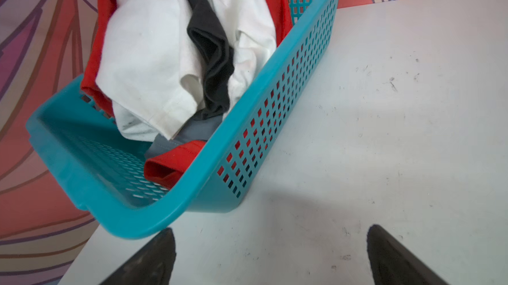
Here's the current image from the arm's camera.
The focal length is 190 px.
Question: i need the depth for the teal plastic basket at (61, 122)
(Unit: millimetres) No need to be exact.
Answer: About 218 millimetres

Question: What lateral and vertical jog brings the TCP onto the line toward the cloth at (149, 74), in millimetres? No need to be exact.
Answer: Left: 85 millimetres, then up: 59 millimetres

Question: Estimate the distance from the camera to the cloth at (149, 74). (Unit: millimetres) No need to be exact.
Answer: About 141 millimetres

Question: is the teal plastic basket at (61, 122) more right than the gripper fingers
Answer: No

